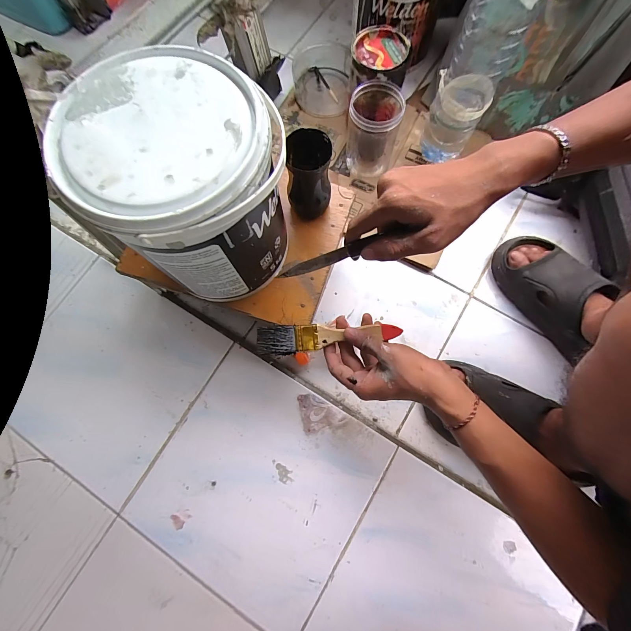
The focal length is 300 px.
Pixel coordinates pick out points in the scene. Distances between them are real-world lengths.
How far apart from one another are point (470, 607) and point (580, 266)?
1.727 feet

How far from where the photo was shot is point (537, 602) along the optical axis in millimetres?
392

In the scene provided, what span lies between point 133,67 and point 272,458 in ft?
1.55

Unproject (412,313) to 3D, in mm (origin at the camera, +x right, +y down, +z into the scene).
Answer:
(174, -4, 529)

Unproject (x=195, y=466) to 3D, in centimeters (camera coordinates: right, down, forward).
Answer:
(-17.8, 22.5, 44.0)

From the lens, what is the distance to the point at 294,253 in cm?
41.3

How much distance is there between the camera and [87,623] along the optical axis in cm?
39.2

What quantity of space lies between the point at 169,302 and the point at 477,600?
0.62m

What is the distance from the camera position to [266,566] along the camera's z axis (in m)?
0.41

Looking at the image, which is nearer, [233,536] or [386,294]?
[233,536]

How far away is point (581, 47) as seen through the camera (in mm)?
425

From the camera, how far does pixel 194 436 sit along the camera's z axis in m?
0.45

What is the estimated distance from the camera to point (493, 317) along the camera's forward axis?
0.52m

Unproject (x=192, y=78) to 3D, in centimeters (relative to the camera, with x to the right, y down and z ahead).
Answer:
(-10.3, -19.7, 24.6)

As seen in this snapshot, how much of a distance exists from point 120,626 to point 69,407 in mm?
304

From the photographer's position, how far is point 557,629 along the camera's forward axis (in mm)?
385

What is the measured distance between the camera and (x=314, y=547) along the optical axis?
0.42 m

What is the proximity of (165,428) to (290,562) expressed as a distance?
0.26 m

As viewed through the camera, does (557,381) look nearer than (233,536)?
No

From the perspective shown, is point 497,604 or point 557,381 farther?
point 557,381

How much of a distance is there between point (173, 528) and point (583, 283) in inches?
27.65
